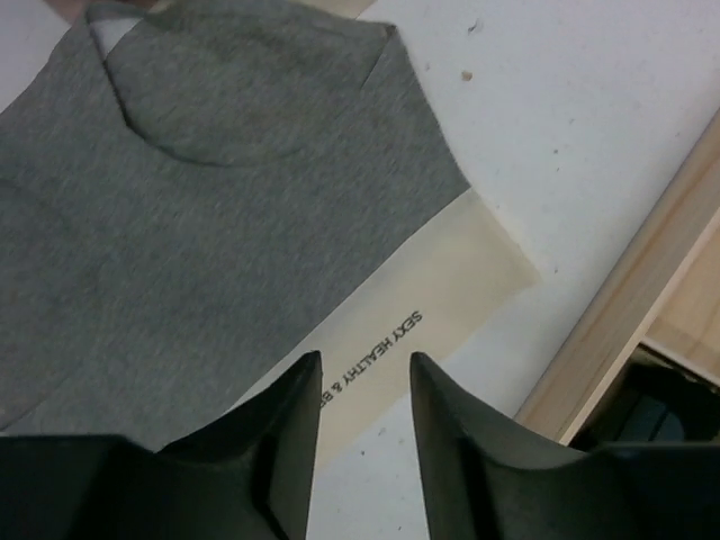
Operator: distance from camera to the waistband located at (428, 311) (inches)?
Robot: 11.2
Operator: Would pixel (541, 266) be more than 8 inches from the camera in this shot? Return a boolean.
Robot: true
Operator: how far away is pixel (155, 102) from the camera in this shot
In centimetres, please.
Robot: 25.4
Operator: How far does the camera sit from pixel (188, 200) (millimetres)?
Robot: 265
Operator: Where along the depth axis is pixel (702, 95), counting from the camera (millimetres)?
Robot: 266
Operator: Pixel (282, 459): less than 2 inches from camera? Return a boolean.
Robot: false
